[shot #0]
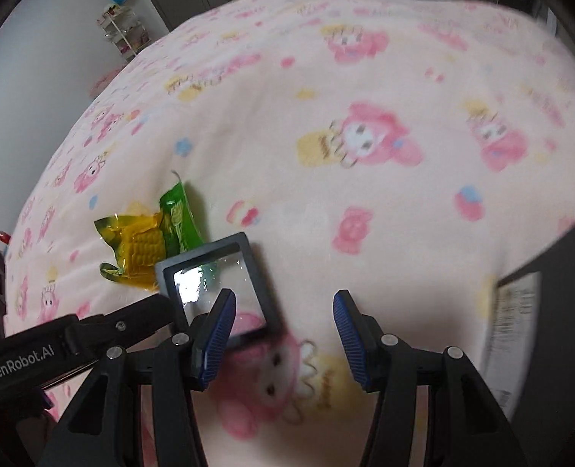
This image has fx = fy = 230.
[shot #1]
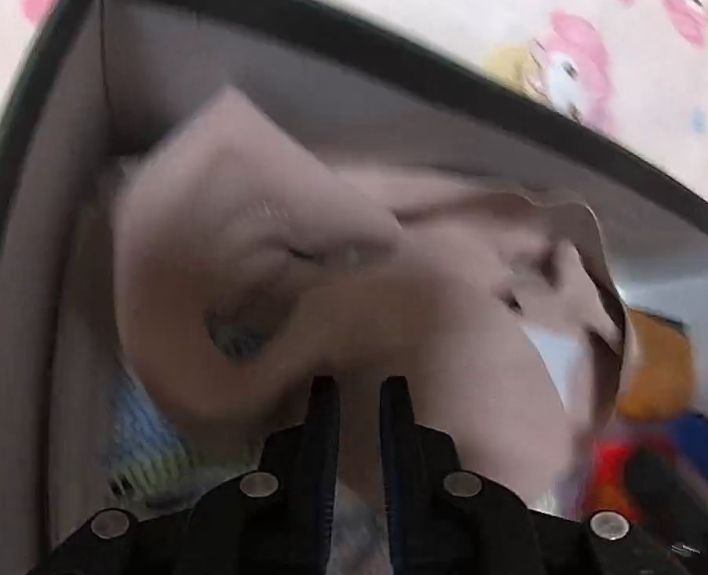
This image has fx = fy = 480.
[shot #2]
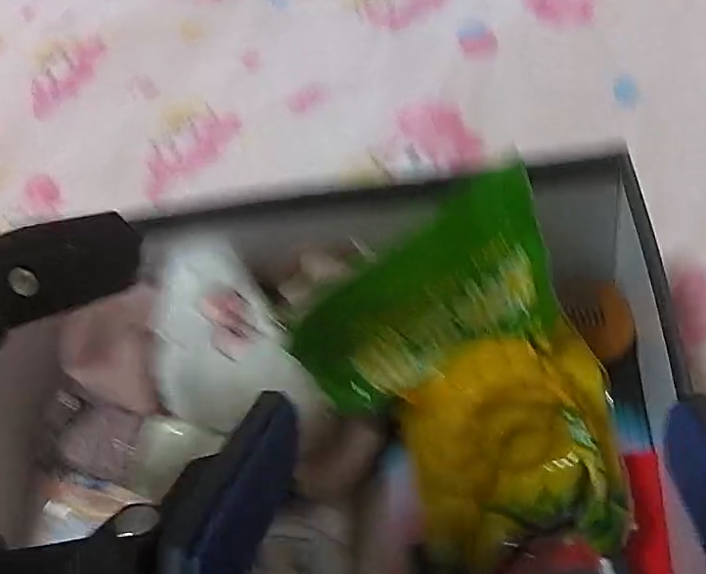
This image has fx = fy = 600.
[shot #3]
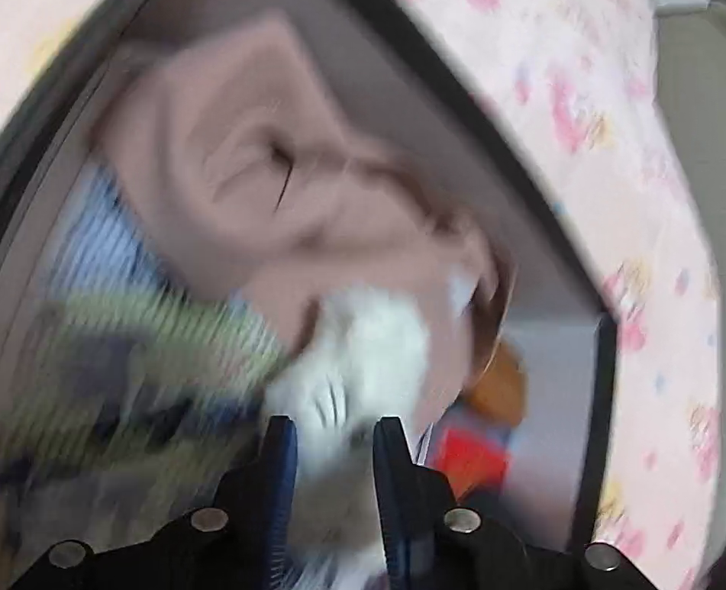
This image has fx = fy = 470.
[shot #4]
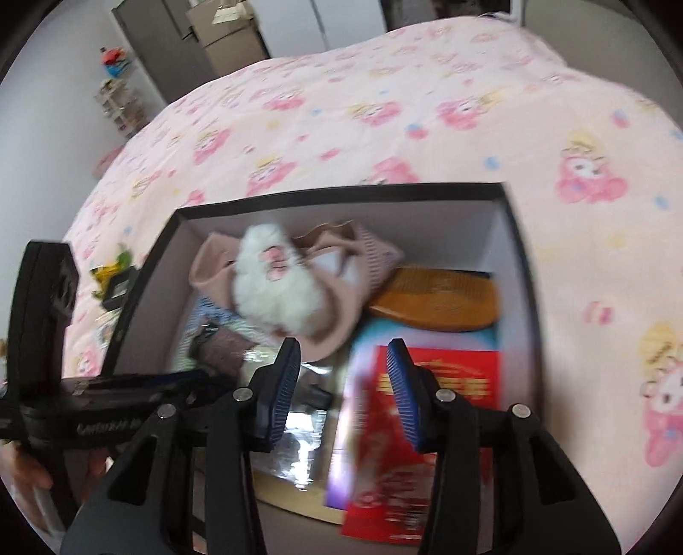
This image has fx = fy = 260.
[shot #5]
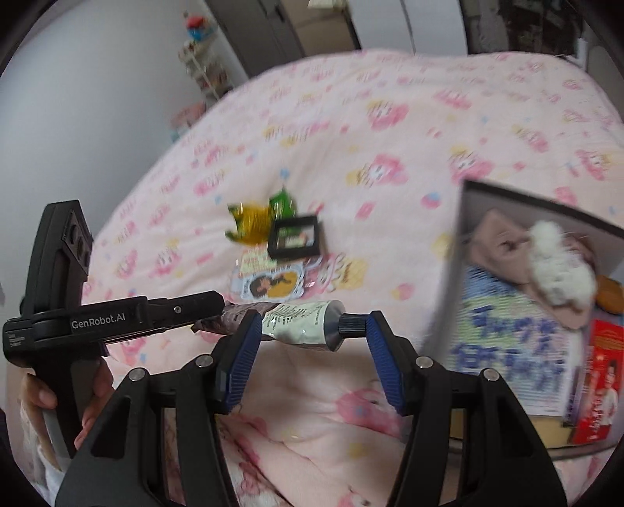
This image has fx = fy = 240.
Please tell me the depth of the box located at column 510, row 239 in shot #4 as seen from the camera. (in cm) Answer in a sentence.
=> Relative to the camera, the box located at column 510, row 239 in shot #4 sits at a depth of 13.8cm.
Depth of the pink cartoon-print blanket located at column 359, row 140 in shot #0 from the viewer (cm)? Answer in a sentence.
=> In camera coordinates, the pink cartoon-print blanket located at column 359, row 140 in shot #0 has a depth of 17.8cm.
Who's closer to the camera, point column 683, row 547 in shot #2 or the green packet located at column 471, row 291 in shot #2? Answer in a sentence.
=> Point column 683, row 547 in shot #2 and the green packet located at column 471, row 291 in shot #2 differ in depth, and the closer of them is point column 683, row 547 in shot #2.
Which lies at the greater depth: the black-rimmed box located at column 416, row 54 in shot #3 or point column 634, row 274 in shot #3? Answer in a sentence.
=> In terms of distance to the camera, between the black-rimmed box located at column 416, row 54 in shot #3 and point column 634, row 274 in shot #3 the larger belongs to point column 634, row 274 in shot #3.
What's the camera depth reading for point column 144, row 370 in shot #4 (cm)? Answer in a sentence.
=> The camera is separated from point column 144, row 370 in shot #4 by 19.0cm.
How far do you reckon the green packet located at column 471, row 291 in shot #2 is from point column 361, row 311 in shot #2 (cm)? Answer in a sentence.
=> The green packet located at column 471, row 291 in shot #2 and point column 361, row 311 in shot #2 are 4.0cm apart.
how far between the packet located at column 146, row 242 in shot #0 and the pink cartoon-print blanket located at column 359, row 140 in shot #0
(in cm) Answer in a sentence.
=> The 3D distance between the packet located at column 146, row 242 in shot #0 and the pink cartoon-print blanket located at column 359, row 140 in shot #0 comes to 20.1cm.
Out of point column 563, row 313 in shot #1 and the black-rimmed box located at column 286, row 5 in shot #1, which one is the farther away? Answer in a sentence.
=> Comparing point column 563, row 313 in shot #1 with the black-rimmed box located at column 286, row 5 in shot #1, the object at greater depth is point column 563, row 313 in shot #1.
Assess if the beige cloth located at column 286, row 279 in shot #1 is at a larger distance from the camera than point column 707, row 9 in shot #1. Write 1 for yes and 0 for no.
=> 0
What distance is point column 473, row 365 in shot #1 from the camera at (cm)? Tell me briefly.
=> The depth of point column 473, row 365 in shot #1 is 14.0cm.
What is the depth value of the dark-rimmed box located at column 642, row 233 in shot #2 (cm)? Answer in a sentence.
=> The z-distance from the camera to the dark-rimmed box located at column 642, row 233 in shot #2 is 18.6cm.
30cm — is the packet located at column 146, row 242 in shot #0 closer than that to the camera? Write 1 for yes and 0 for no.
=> 1
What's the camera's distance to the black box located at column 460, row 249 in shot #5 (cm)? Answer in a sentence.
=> The black box located at column 460, row 249 in shot #5 sits 23.0cm from the camera.
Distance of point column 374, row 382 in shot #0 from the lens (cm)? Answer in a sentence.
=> The image puts point column 374, row 382 in shot #0 at a depth of 6.4cm.
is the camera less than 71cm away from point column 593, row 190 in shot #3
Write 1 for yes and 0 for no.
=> 1
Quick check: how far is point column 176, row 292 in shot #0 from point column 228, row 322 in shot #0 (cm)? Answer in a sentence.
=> The real-world distance between point column 176, row 292 in shot #0 and point column 228, row 322 in shot #0 is approximately 7.0cm.
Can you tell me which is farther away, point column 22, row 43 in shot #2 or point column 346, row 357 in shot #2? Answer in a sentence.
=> When point column 22, row 43 in shot #2 and point column 346, row 357 in shot #2 are compared by camera distance, the farther is point column 22, row 43 in shot #2.
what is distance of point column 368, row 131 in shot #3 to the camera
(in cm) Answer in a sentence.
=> From the lens, point column 368, row 131 in shot #3 is about 20.1cm away.
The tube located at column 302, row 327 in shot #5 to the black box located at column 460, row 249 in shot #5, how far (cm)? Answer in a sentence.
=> The direct distance between the tube located at column 302, row 327 in shot #5 and the black box located at column 460, row 249 in shot #5 works out to 20.5cm.
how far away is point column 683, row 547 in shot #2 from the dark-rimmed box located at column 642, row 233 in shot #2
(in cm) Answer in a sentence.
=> The vector from the dark-rimmed box located at column 642, row 233 in shot #2 to point column 683, row 547 in shot #2 has a length of 10.9cm.
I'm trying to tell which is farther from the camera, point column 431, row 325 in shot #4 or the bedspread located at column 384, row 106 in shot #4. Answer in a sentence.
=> Comparing how far point column 431, row 325 in shot #4 and the bedspread located at column 384, row 106 in shot #4 are from the camera, the farther is the bedspread located at column 384, row 106 in shot #4.
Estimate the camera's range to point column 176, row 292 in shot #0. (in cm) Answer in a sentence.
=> In camera coordinates, point column 176, row 292 in shot #0 has a depth of 14.7cm.
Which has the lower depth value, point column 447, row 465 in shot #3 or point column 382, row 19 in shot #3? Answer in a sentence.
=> Comparing point column 447, row 465 in shot #3 with point column 382, row 19 in shot #3, the nearer to the camera is point column 382, row 19 in shot #3.
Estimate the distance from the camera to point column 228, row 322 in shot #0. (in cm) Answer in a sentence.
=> The range from the camera to point column 228, row 322 in shot #0 is 10.0cm.
